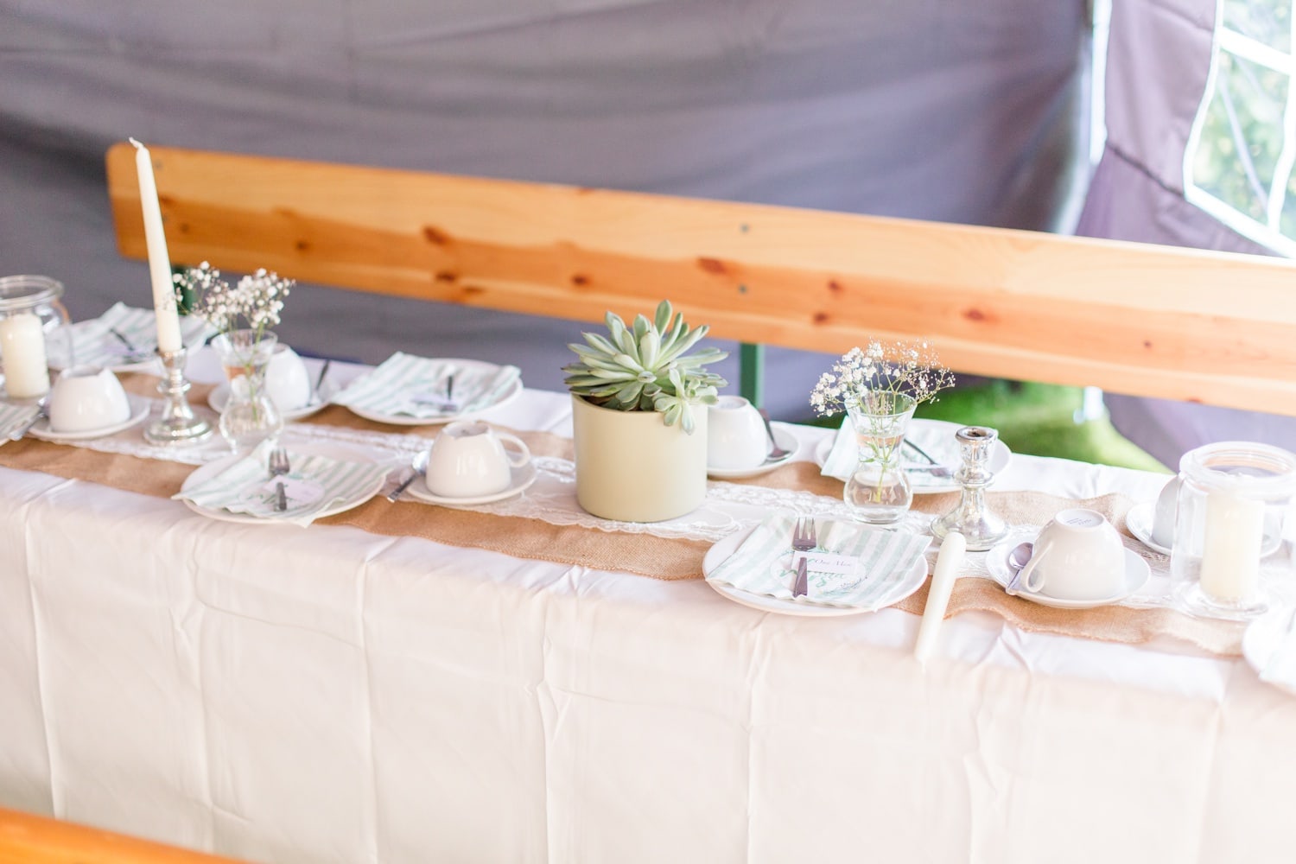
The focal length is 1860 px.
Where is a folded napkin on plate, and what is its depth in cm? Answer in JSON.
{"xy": [823, 588], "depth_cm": 163.4}
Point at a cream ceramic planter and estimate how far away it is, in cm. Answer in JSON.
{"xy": [637, 464], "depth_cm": 176.5}
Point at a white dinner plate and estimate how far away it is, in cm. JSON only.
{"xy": [801, 605], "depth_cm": 160.6}
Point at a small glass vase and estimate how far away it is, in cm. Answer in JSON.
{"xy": [880, 460], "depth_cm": 175.7}
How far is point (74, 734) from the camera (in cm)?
187.2
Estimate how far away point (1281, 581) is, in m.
1.631
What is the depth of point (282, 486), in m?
1.848
